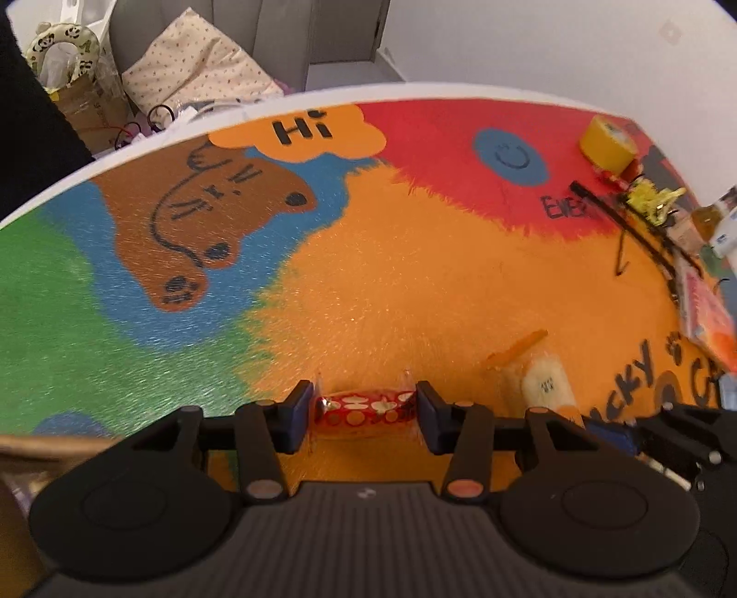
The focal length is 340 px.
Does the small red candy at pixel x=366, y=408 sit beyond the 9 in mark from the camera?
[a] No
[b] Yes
[a]
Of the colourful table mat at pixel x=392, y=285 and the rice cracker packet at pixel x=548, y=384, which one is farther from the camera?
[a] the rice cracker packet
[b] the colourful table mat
[b]
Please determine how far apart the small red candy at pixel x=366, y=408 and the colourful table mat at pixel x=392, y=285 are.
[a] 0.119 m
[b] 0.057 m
[a]
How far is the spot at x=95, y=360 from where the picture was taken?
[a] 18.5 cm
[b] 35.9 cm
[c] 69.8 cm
[a]
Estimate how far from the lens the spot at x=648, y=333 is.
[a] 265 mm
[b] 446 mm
[a]
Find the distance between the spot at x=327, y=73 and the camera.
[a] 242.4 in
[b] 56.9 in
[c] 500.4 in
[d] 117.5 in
[b]
